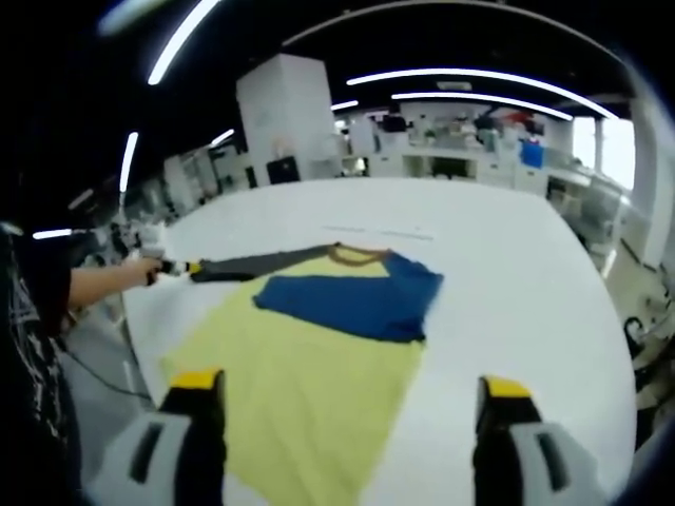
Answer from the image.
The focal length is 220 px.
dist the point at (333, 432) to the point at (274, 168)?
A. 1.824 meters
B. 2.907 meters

B

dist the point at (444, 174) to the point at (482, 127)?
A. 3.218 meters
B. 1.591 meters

A

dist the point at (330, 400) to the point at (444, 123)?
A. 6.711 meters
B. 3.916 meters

A

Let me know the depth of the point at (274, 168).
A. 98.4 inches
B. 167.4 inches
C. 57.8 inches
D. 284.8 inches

A

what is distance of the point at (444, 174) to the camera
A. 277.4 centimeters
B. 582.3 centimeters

A

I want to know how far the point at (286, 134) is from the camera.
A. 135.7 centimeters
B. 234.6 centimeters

B

